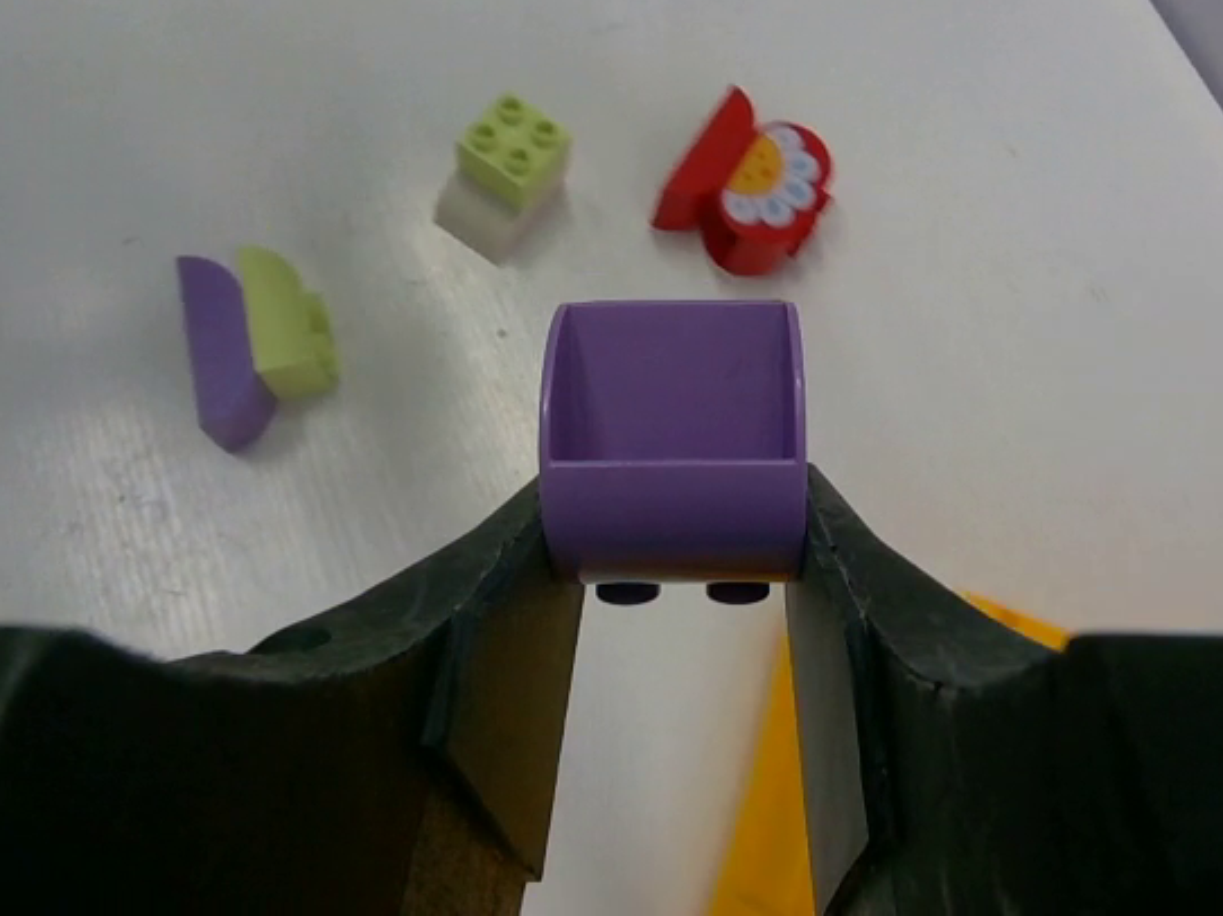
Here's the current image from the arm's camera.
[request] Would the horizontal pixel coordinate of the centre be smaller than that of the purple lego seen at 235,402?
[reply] no
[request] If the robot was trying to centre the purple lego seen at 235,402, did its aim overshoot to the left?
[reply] no
